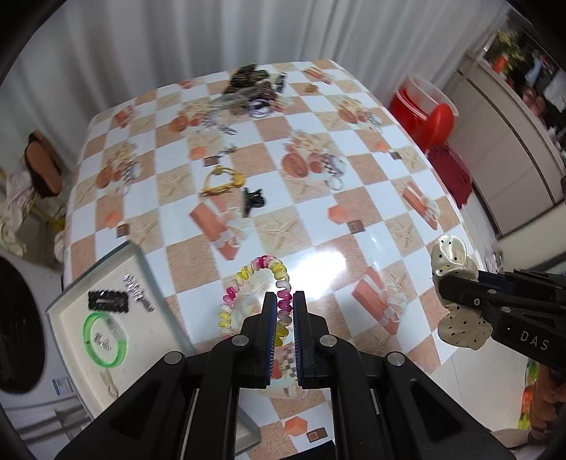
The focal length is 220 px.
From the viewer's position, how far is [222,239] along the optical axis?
0.28 meters

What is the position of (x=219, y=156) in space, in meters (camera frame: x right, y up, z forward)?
(-0.106, 0.136, 0.321)

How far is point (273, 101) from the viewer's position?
1.233 ft

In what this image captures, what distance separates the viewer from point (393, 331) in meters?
0.26

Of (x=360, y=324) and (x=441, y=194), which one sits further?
(x=441, y=194)

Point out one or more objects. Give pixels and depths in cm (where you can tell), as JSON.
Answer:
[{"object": "grey-rimmed white tray", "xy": [149, 272], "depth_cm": 24.4}, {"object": "green bangle", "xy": [103, 340]}, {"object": "yellow hair tie", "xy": [221, 182]}, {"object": "silver clip", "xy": [136, 288], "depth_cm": 23.0}, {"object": "black clip", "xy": [106, 301], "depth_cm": 20.9}]

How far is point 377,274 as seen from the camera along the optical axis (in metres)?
0.29

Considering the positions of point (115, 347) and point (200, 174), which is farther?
point (200, 174)

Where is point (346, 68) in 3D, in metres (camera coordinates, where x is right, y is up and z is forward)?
(0.267, 0.753, 0.701)

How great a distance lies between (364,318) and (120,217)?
0.38 m

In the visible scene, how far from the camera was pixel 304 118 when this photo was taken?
1.242 ft

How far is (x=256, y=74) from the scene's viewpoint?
0.35 m

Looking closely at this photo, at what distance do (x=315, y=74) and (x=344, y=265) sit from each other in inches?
19.91

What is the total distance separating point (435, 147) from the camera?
2.659ft

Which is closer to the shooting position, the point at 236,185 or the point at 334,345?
the point at 334,345

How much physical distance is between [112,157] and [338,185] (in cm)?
42.3

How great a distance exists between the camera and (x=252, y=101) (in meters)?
0.37

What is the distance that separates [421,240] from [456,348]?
0.670ft
